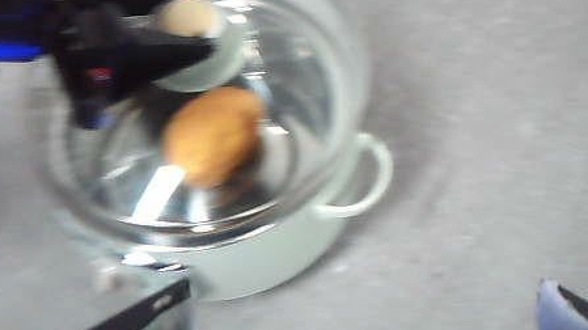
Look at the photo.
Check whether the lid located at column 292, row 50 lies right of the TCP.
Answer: no
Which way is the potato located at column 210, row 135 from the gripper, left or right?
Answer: left
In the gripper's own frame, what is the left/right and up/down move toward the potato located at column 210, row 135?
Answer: left 12.4cm, down 6.4cm
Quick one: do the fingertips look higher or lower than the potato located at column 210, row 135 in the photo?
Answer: lower
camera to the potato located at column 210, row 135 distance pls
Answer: about 46.8cm
